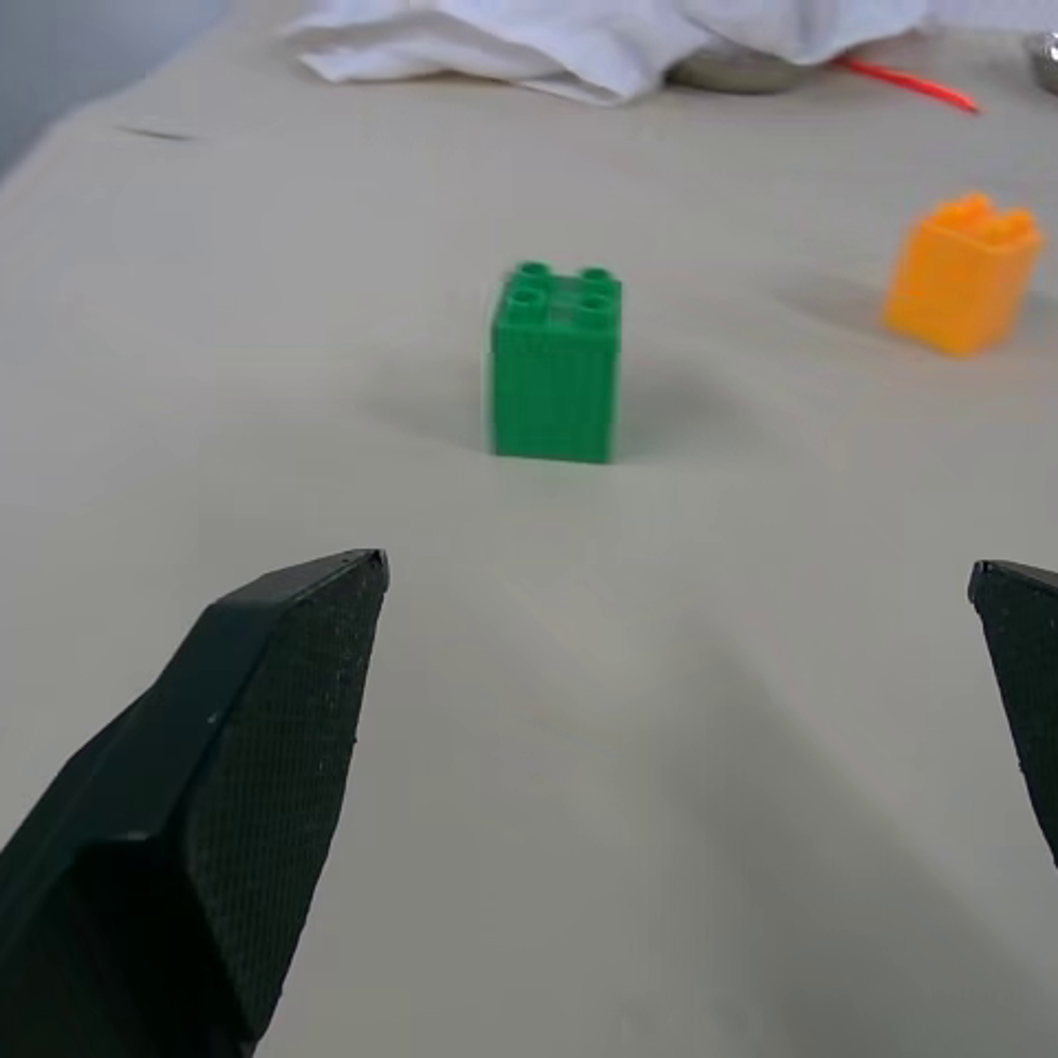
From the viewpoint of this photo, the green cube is 8.0 inches away.
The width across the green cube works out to 1.2 inches.
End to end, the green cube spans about 1.9 inches.
